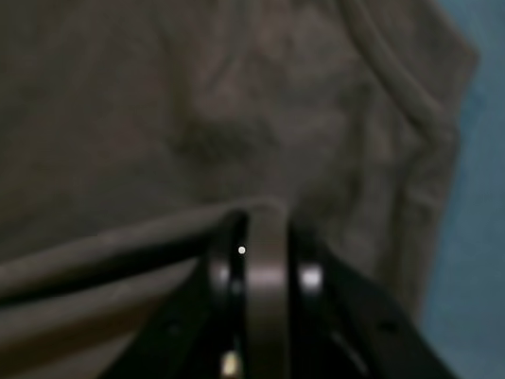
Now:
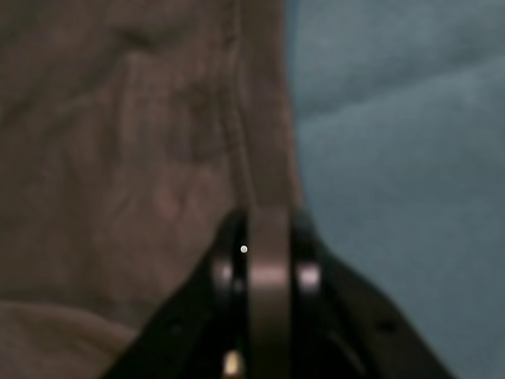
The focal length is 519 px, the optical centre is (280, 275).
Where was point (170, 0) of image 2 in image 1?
out of view
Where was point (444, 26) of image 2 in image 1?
out of view
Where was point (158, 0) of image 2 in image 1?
out of view
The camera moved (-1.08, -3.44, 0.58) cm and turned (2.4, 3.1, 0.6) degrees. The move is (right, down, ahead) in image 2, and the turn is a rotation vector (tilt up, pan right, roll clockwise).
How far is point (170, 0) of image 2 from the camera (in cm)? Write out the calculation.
Same point in image 1: out of view, so can't triangulate
Depth ≈ 19.8 cm
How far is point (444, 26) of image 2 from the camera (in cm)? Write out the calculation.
Same point in image 1: out of view, so can't triangulate
Depth ≈ 16.7 cm
